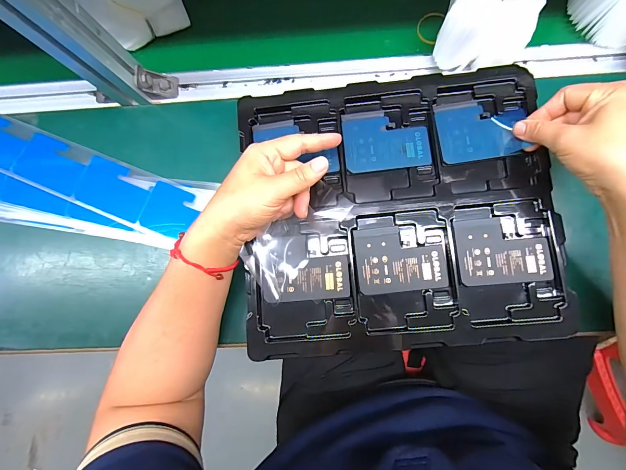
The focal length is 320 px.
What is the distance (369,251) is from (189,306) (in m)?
0.180

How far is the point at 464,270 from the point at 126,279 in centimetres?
38.3

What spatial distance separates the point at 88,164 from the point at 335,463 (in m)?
0.427

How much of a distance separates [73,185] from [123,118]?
103 millimetres

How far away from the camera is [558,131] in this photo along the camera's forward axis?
0.262 m

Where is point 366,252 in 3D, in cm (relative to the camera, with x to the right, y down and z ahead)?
(5.6, 1.7, 32.6)

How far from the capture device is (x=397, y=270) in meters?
0.321

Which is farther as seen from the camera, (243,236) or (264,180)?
(243,236)

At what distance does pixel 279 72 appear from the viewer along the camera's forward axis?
15.95 inches

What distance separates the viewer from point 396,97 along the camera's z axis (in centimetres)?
33.6

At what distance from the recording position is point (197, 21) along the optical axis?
1.488ft

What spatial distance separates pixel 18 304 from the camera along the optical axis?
40.2 cm

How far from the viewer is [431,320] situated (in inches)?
12.13

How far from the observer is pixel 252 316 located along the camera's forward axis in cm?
32.6

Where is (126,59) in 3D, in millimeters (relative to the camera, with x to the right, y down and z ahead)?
(-209, -199, 365)

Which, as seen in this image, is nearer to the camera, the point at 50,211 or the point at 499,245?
the point at 499,245

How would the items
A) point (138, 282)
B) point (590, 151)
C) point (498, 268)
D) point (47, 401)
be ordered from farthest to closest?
point (47, 401) → point (138, 282) → point (498, 268) → point (590, 151)

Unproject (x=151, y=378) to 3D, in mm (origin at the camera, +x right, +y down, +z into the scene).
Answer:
(-150, 134, 316)

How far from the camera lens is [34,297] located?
1.322ft

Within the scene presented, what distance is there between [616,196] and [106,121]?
55.4 centimetres

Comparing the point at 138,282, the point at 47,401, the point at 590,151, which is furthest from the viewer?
the point at 47,401

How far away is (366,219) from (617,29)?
370 millimetres
